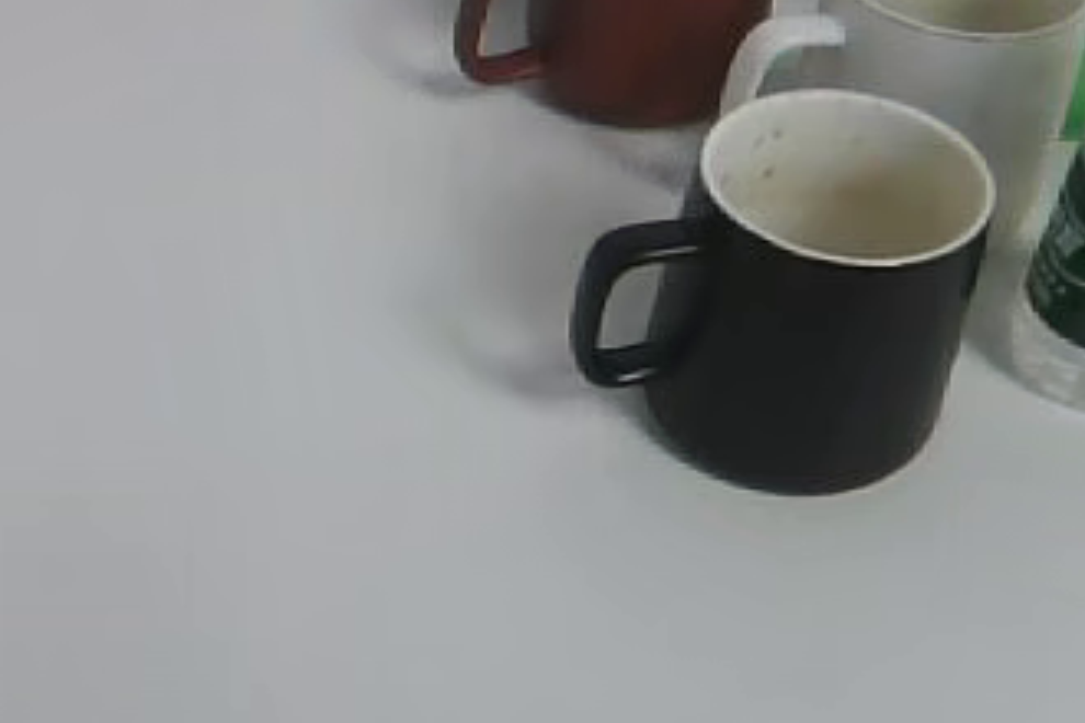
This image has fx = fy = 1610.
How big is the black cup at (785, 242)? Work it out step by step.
Physical size ≈ 11.9 cm
Opposite edges: (724, 482), (825, 91)
Size in the image = √((825 - 724)² + (482 - 91)²) = 404 px
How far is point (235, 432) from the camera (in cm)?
50.0
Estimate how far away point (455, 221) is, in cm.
57.6
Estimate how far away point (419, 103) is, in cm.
62.6
